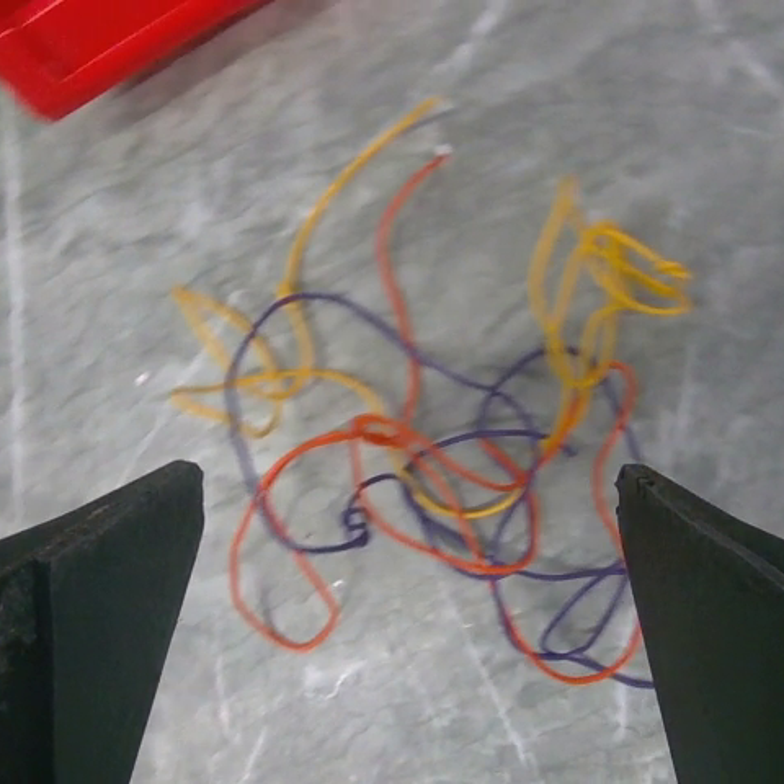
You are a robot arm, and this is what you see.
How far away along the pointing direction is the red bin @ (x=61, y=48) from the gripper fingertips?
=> About 12.4 cm.
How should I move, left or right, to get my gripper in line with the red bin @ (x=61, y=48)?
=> My answer: left.
